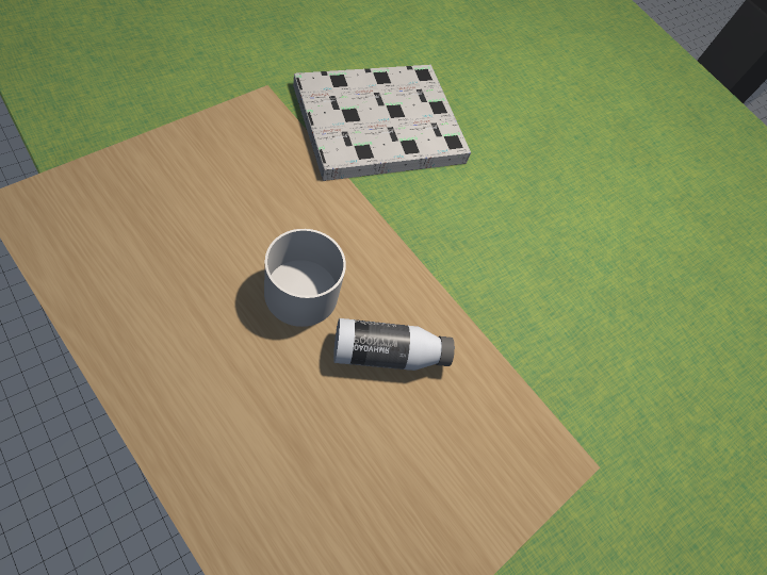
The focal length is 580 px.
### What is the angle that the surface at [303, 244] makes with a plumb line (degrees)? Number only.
0

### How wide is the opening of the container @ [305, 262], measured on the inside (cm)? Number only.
7

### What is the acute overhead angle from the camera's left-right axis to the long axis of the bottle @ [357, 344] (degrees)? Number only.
2

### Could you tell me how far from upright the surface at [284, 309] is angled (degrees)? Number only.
0

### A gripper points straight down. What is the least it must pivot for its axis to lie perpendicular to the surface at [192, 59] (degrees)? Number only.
0

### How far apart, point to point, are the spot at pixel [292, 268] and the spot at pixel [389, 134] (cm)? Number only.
22

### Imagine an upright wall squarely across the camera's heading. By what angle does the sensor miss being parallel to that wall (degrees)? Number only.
59

